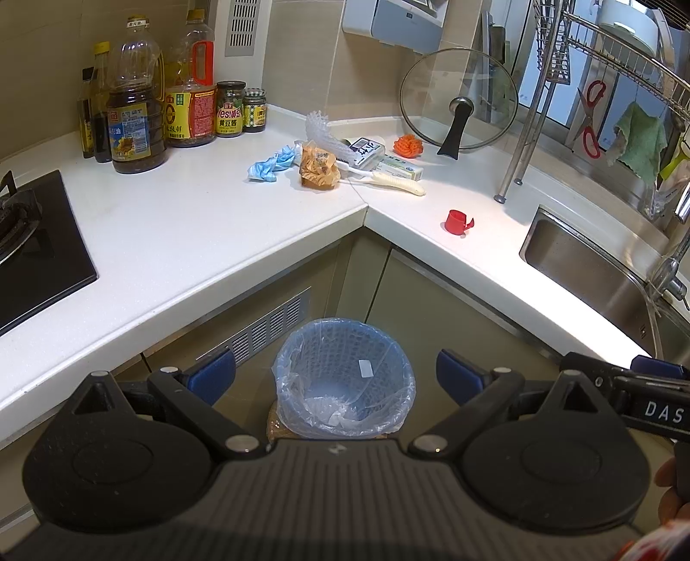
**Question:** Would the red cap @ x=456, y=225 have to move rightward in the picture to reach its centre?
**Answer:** No.

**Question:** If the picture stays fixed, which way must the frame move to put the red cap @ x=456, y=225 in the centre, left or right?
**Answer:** Right.

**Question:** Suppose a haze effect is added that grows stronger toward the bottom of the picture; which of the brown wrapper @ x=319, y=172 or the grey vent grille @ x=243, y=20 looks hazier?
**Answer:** The brown wrapper.

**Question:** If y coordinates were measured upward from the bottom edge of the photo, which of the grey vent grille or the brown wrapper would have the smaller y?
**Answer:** The brown wrapper.

